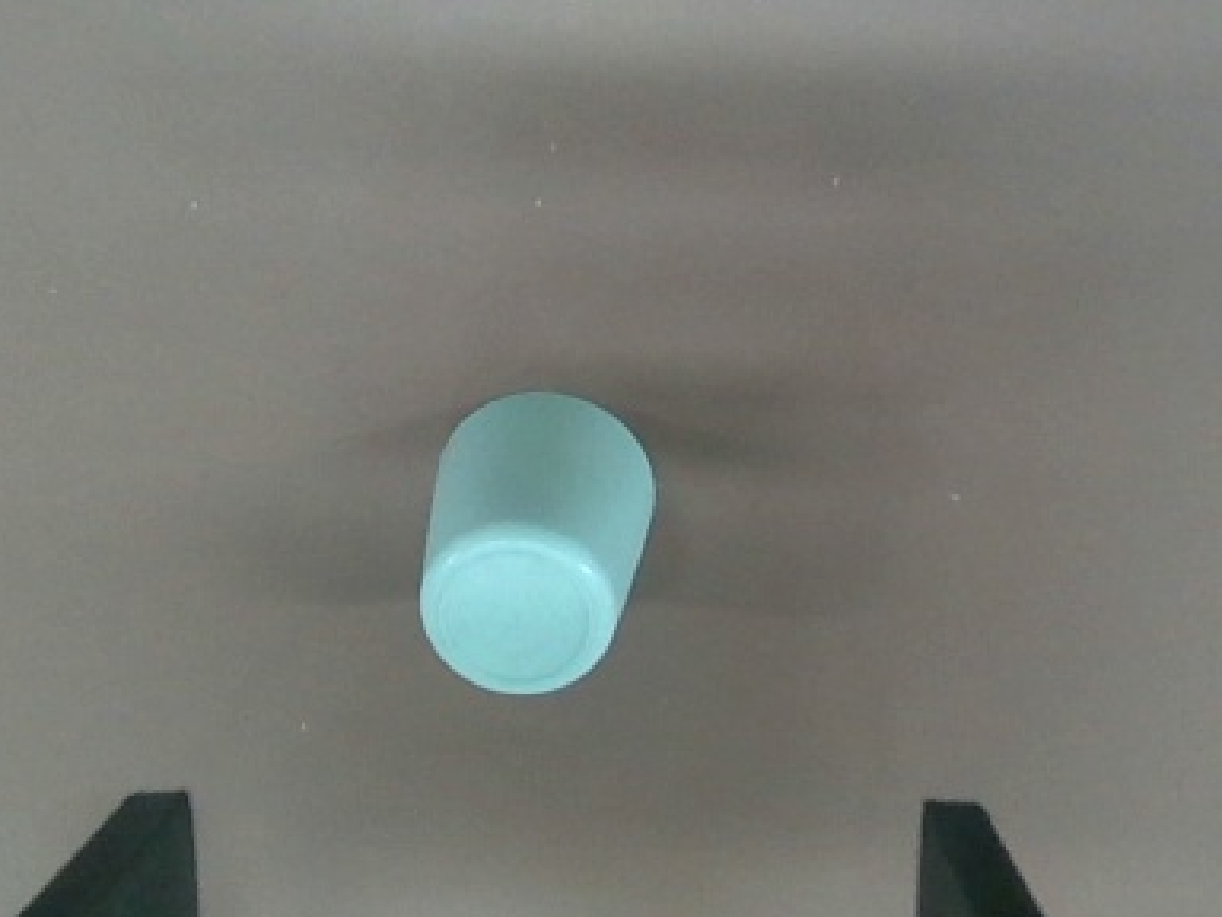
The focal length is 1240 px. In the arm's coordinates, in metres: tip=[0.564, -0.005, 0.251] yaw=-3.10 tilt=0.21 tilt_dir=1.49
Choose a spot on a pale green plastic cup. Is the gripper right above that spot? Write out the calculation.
Pale green plastic cup: pixel (536, 546)
Going straight down, the gripper lands at: (629, 313)
Offset right in the image ≈ -0.024 m
Offset up in the image ≈ -0.045 m
Image right, in the arm's axes = (cos(yaw), sin(yaw)) = (cos(-3.10), sin(-3.10)) = (-0.999, -0.042)
Image up, in the arm's axes = (-sin(yaw), cos(yaw)) = (0.042, -0.999)
Move = offset right × image right + offset up × image up = -0.024 × (-0.999, -0.042) + (-0.045) × (0.042, -0.999) = (0.022, 0.046) m
New position = tip + move = (0.564, -0.005) + (0.022, 0.046) = (0.586, 0.041) m
Length of the move = √(0.022² + 0.046²) = 0.051 m
Lined up (within 0.02 m)? 0.051 ≥ 0.02, so no
